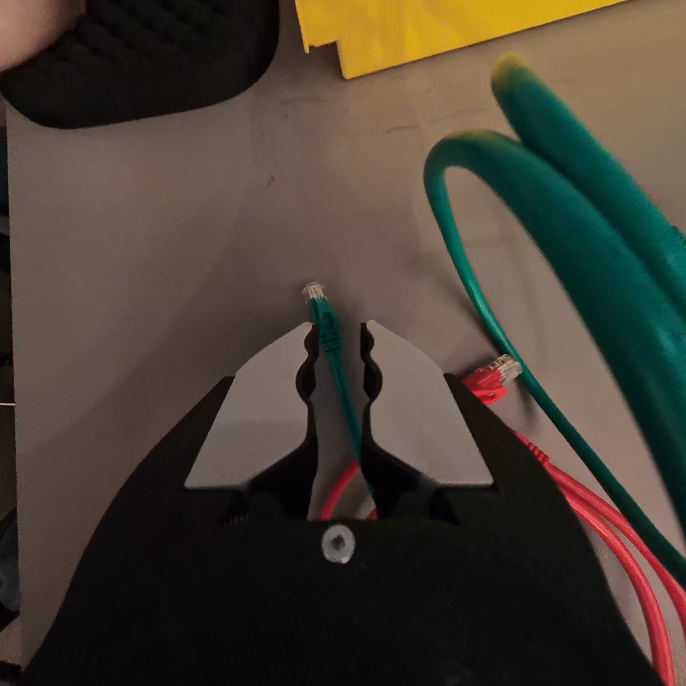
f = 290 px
spatial distance the grey table located at (167, 241) to point (97, 502): 15.8 cm
spatial distance point (341, 59) to point (56, 669): 23.6 cm
spatial distance point (474, 495) to point (252, 453): 5.1 cm
spatial distance point (466, 486) to point (336, 220): 14.9 cm
which farther point (466, 486) or point (97, 502): point (97, 502)
